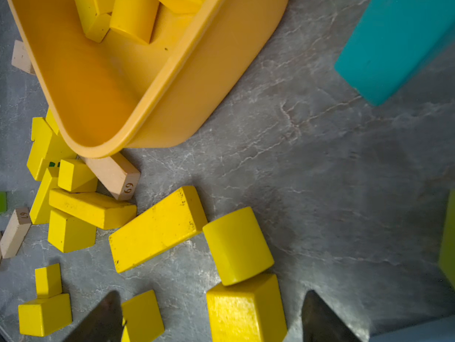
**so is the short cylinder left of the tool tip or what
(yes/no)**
No

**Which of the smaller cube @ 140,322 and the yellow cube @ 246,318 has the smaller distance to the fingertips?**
The yellow cube

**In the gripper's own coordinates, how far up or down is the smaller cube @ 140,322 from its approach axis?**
8.3 cm down

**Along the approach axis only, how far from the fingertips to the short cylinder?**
3.4 cm

